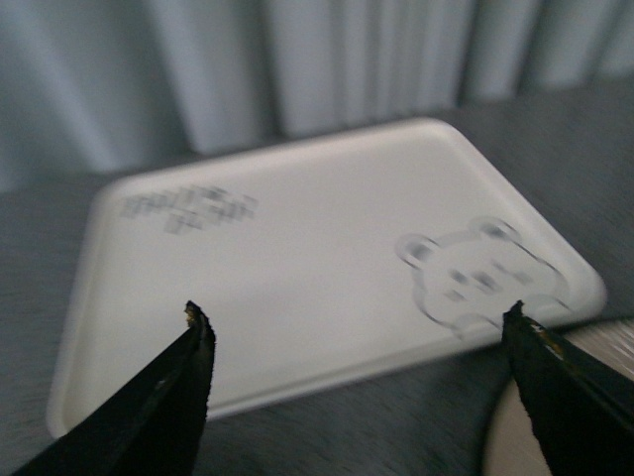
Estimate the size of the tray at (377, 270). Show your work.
Physical size ≈ 39.9 cm
Edges: (67, 320), (540, 217)
Size in the image = √((540 − 67)² + (320 − 217)²) = 484 px
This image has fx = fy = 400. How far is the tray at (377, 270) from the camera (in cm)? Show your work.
Depth = focal length × physical size / size in the image = 400 × 39.9 / 484 = 33.0 cm
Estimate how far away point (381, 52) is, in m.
0.415
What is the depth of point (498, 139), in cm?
45.3
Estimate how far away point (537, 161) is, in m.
0.420
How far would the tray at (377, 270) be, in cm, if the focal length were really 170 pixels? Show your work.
Depth = focal length × physical size / size in the image = 170 × 39.9 / 484 = 14.0 cm
